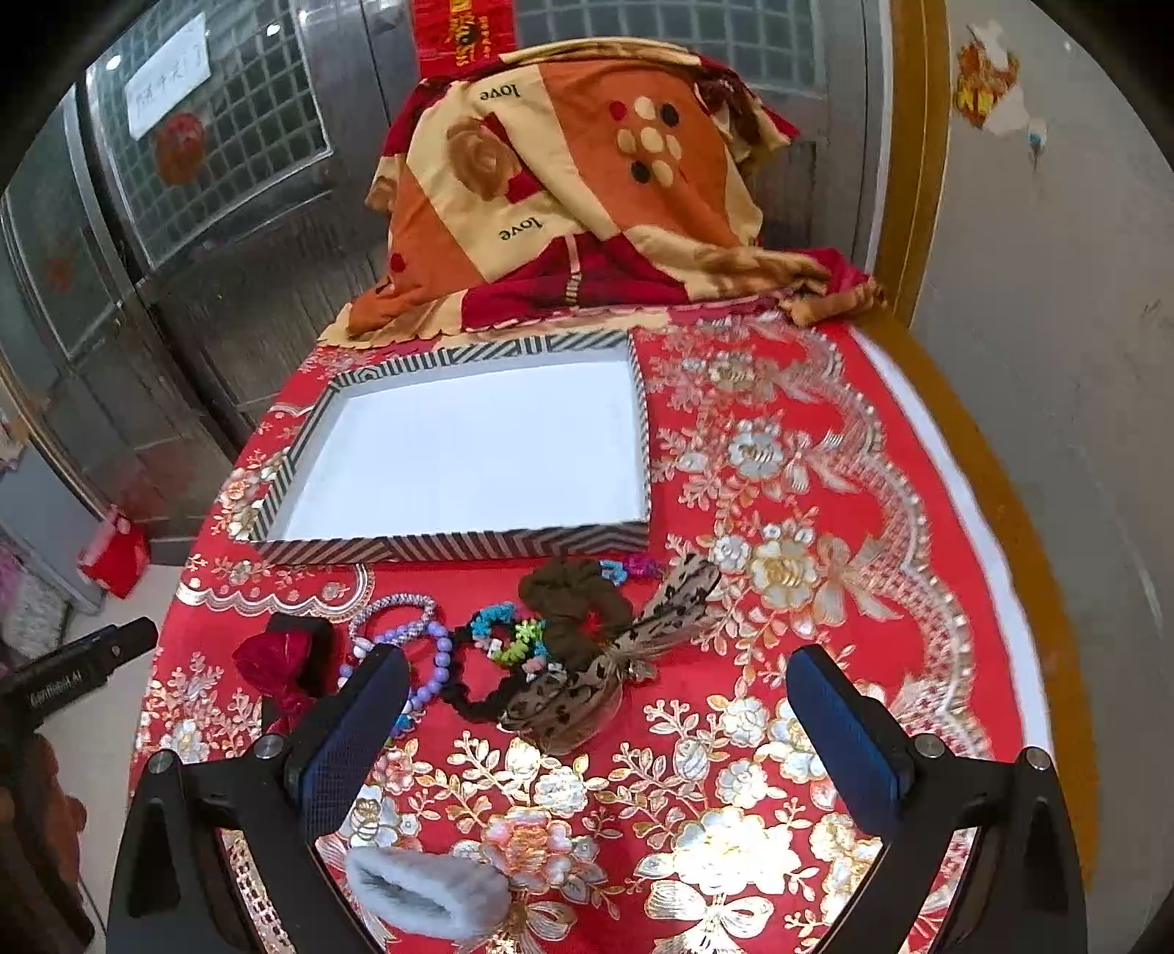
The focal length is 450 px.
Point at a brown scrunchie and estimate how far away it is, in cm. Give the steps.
Pixel: (564, 591)
Opposite edges: (543, 632), (609, 580)
Size in the image = sqrt((609 - 543)^2 + (632 - 580)^2) = 84 px
Physical size: about 4.8 cm
Depth = focal length * physical size / size in the image = 450 * 4.8 / 84 = 25.7 cm
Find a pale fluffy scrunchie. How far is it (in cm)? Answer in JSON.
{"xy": [434, 896], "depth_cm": 14.9}
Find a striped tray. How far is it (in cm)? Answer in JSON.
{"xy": [593, 538], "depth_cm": 28.5}
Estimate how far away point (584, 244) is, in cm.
51.1
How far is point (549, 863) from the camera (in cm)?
19.1
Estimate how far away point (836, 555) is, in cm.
28.2
